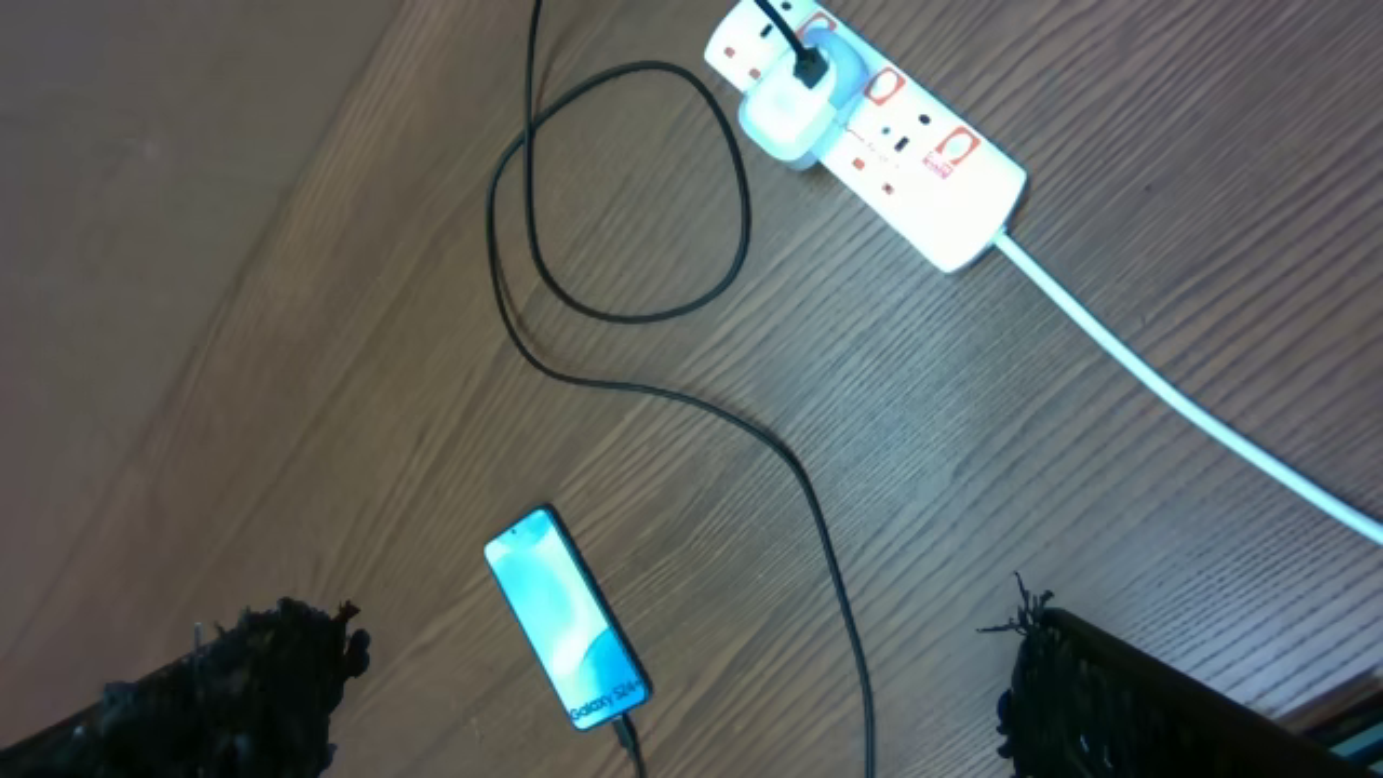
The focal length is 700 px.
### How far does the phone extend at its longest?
Roughly 6.3 inches.

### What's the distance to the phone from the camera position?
Roughly 20.7 inches.

